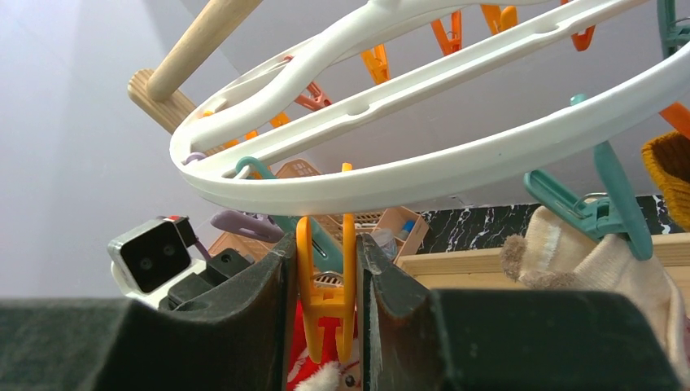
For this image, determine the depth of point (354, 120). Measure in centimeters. Approximately 17.2 cm.
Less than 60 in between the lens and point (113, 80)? yes
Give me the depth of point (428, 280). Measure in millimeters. Somewhere near 701 mm.
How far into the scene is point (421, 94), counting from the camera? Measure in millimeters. 178 mm from the camera.
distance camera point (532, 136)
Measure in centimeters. Depth: 11.7 cm.
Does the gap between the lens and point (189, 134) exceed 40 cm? no
